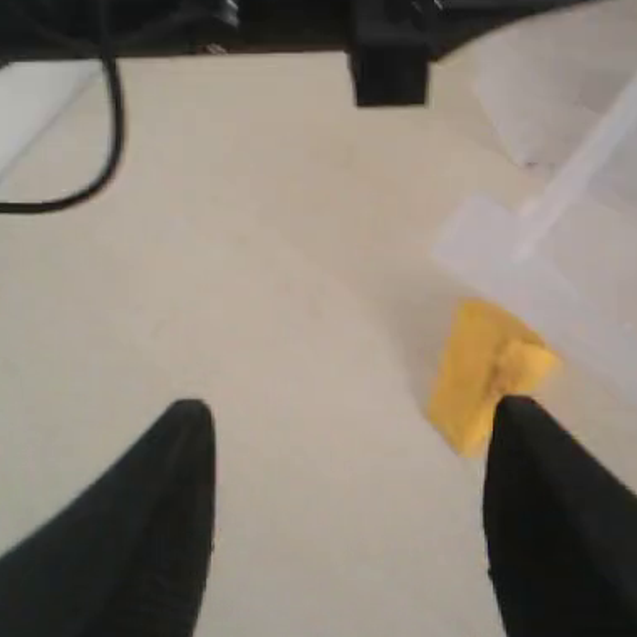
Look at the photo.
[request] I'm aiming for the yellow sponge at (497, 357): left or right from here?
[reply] Right.
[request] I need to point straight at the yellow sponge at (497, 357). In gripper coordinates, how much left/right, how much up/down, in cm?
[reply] 6.8 cm to the right; 11.1 cm down.
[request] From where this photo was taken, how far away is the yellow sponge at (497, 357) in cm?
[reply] 37.6 cm.
